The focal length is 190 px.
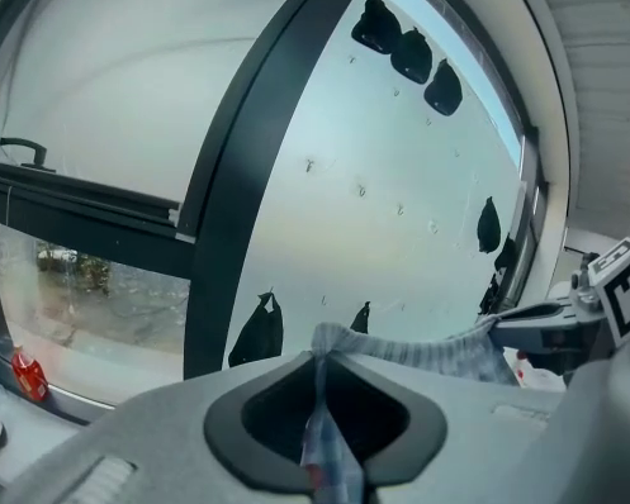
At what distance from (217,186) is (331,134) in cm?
29.4

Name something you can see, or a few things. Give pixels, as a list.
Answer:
- garment (334, 470)

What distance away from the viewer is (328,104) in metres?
0.390

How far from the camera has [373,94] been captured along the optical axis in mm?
419

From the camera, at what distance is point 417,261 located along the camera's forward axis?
63.1 centimetres

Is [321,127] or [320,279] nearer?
[321,127]

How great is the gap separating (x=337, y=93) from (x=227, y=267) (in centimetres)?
46.7

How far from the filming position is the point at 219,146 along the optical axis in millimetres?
264

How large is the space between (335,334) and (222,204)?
0.268 m

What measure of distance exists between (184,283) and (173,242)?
0.279 ft

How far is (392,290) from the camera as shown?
617mm

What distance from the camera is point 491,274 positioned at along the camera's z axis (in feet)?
3.255

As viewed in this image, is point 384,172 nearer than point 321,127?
No

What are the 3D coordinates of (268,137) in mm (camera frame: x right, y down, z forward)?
(-76, -185, 280)

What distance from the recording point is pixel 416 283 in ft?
2.168

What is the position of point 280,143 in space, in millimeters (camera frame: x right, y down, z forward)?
(-56, -178, 289)

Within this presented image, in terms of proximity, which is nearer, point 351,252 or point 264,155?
point 264,155

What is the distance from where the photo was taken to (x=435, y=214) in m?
0.610
